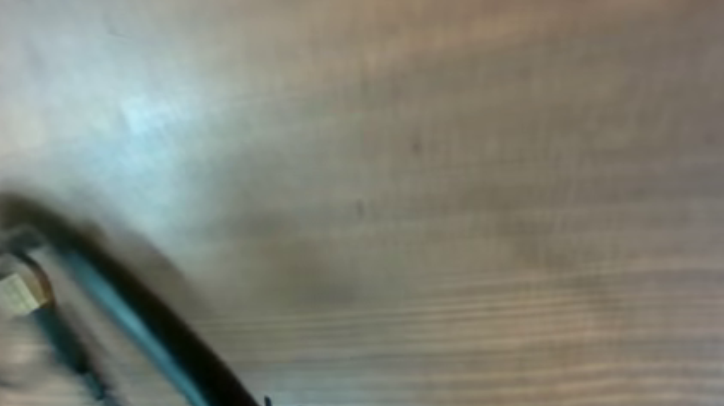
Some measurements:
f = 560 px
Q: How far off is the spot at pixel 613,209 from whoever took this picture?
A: 28.7 centimeters.
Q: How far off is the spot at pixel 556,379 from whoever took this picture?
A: 29.7 centimeters.
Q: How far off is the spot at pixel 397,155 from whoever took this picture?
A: 31.0 centimeters.
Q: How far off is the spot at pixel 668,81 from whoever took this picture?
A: 27.9 centimeters.
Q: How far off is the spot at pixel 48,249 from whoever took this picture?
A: 37.1 centimeters.
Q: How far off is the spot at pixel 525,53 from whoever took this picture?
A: 29.2 centimeters.
